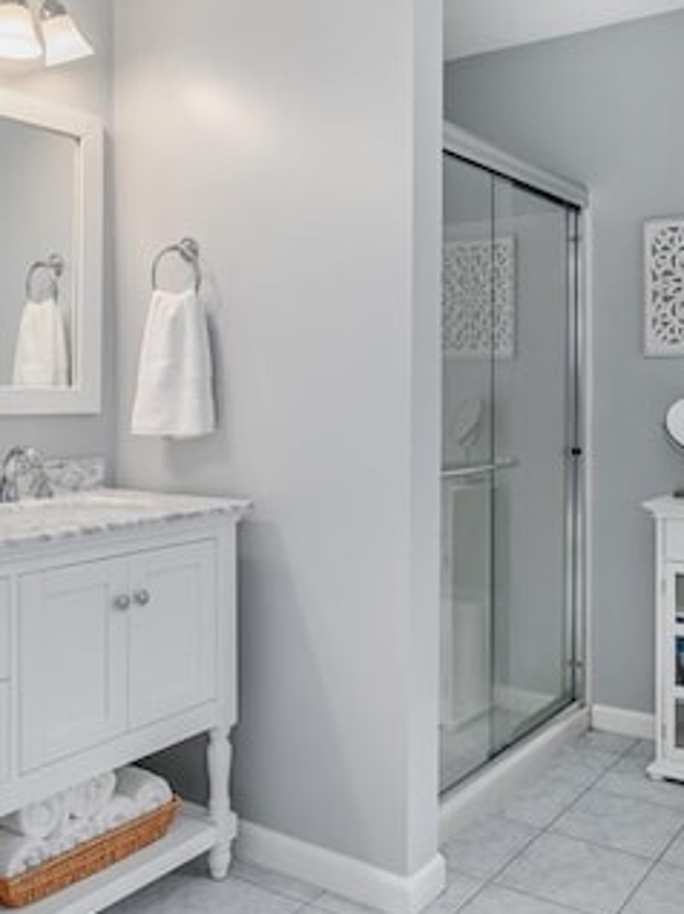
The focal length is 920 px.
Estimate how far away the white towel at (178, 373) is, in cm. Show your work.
Endpoints: (175, 291), (175, 439)
Actual size ~ 38.6 cm
Apparent size = 439 - 291 = 148 px
Distance = focal length * actual size / apparent size = 920 * 38.6 / 148 = 239.9 cm
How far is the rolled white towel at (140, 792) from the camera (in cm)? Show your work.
Endpoints: (114, 792), (173, 792)
Actual size ~ 14.1 cm
Apparent size = 173 - 114 = 59 px
Distance = focal length * actual size / apparent size = 920 * 14.1 / 59 = 219.9 cm
